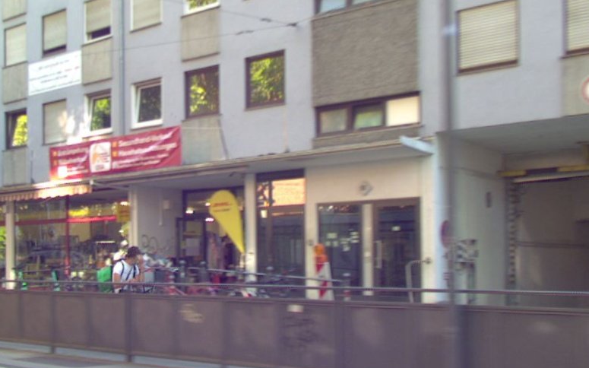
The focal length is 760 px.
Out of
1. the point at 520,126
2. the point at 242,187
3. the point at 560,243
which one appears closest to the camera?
the point at 520,126

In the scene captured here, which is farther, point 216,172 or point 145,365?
point 216,172

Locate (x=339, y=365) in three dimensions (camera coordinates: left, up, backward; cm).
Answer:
(-42, -170, -740)

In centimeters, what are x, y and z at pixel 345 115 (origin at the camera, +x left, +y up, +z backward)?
(-109, 149, -1798)

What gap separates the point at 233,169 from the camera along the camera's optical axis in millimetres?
17964

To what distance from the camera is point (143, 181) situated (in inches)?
762

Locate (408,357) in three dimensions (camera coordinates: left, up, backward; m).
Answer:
(-1.01, -1.54, -7.09)

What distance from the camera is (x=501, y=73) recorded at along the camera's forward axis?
53.2ft

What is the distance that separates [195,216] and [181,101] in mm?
3827

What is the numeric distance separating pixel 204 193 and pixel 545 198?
389 inches

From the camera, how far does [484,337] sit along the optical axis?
266 inches

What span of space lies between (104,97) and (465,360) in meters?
18.0

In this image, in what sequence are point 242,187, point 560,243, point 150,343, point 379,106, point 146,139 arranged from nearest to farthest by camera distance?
point 150,343 < point 379,106 < point 146,139 < point 242,187 < point 560,243

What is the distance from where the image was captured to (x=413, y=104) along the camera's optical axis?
56.7 feet

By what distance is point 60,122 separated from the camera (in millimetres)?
23220

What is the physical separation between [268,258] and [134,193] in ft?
15.9

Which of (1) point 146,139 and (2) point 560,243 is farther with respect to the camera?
(2) point 560,243

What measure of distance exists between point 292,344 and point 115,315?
2470mm

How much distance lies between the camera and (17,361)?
8.74 meters

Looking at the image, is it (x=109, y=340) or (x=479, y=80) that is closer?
(x=109, y=340)

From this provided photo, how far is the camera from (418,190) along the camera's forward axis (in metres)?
16.9

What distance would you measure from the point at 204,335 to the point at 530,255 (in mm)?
15945

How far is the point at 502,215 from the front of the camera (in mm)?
20371
